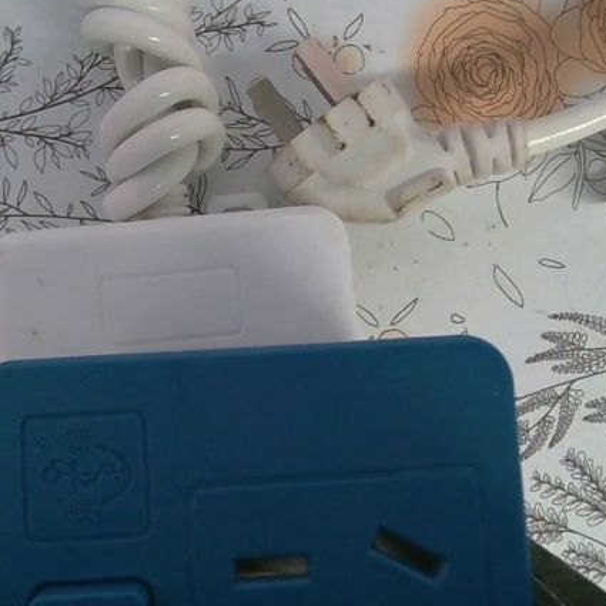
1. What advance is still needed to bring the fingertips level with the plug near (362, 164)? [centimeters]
roughly 6.3 cm
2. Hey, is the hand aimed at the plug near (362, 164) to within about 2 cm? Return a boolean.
false
